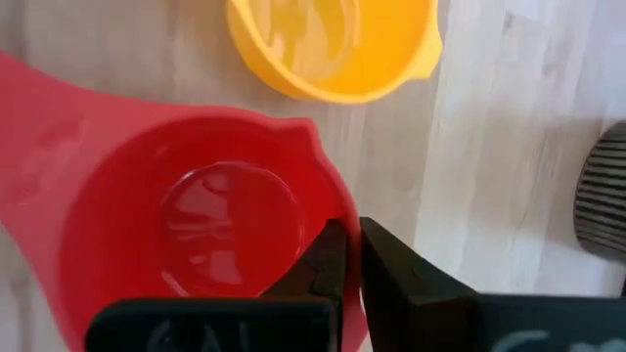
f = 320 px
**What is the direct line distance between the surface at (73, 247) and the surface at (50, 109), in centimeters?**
5 cm.

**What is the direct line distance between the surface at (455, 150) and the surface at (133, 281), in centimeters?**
18 cm.

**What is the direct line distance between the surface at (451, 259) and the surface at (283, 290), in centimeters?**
19 cm.

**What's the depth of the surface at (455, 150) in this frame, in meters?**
0.19 m.

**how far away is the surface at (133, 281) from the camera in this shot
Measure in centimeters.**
12 cm.

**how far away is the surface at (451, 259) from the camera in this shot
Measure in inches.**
8 in.

